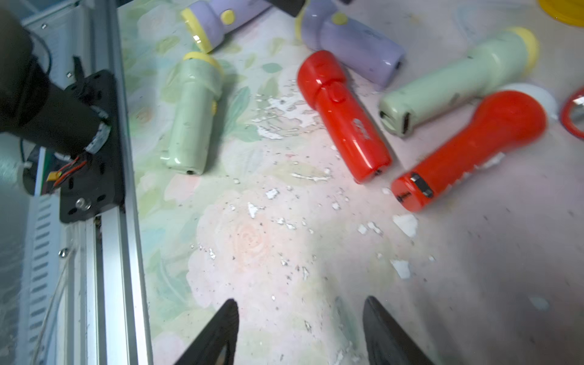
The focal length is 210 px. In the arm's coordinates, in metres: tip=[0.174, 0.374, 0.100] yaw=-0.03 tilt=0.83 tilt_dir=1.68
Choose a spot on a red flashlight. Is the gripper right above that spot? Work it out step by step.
Red flashlight: at (329, 98)
Going straight down, the gripper lands at: (310, 290)
Error right in the image ~ 0.023 m
Error up in the image ~ 0.150 m
Image right, in the arm's axes = (cos(yaw), sin(yaw)) = (cos(-0.03), sin(-0.03)) = (1.000, -0.030)
Image up, in the arm's axes = (-sin(yaw), cos(yaw)) = (0.030, 1.000)
Move = error right * image right + error up * image up = 0.023 * (1.000, -0.030) + 0.150 * (0.030, 1.000) = (0.028, 0.149) m
New position = tip + move = (0.174, 0.374) + (0.028, 0.149) = (0.202, 0.523) m
Distance to move = sqrt(0.028**2 + 0.149**2) = 0.152 m
Lined up (within 0.02 m)? 0.152 >= 0.02, so no
